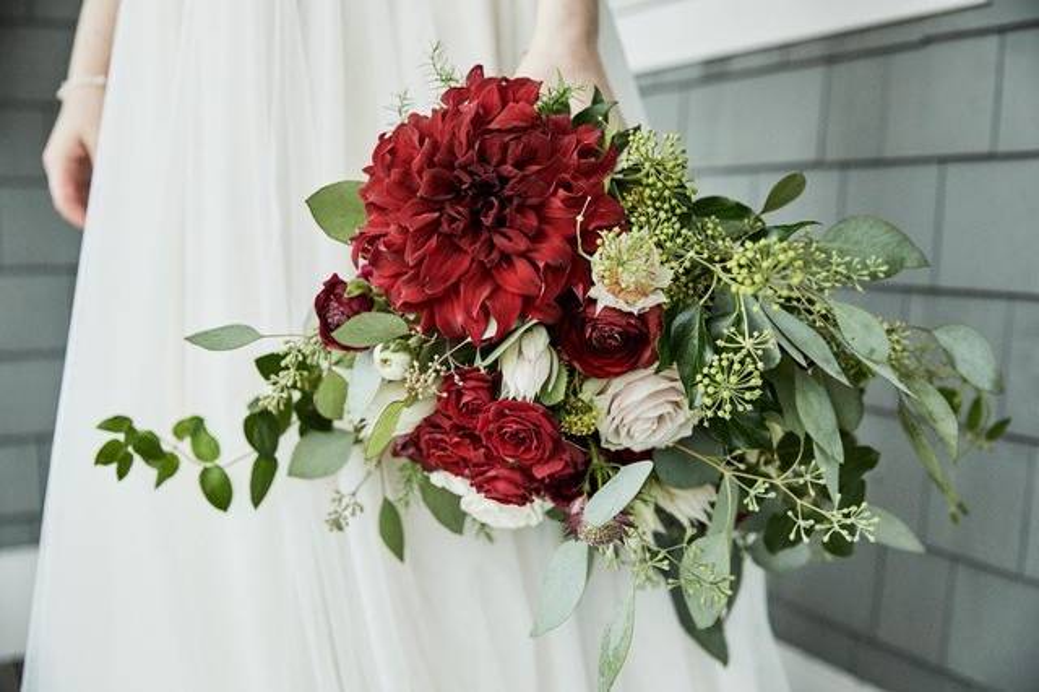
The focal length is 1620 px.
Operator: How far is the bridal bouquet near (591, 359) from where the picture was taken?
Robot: roughly 965 mm
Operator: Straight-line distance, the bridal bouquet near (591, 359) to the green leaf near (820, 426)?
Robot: roughly 147 mm
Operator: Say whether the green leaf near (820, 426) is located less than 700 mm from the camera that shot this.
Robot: no
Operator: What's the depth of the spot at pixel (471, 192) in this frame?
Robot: roughly 934 mm
